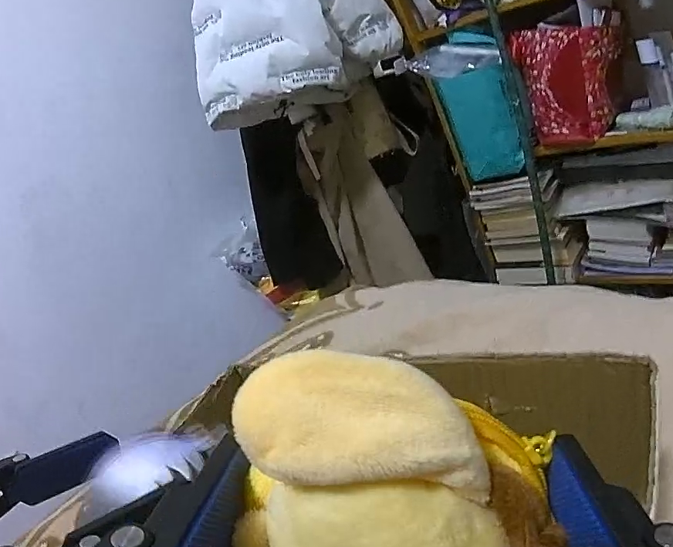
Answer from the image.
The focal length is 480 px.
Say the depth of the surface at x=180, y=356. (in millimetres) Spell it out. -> one thousand two hundred seventy-eight millimetres
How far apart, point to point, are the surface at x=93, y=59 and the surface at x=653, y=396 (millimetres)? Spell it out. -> one thousand four hundred eighteen millimetres
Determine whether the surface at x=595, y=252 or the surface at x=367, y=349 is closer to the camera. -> the surface at x=367, y=349
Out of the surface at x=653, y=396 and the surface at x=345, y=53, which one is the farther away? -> the surface at x=345, y=53
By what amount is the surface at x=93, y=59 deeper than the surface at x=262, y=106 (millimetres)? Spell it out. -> one hundred ninety-one millimetres
